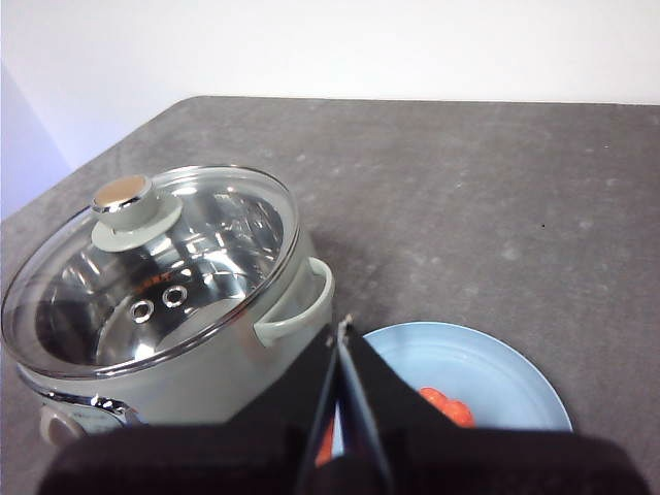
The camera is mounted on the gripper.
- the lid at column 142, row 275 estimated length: 23 centimetres
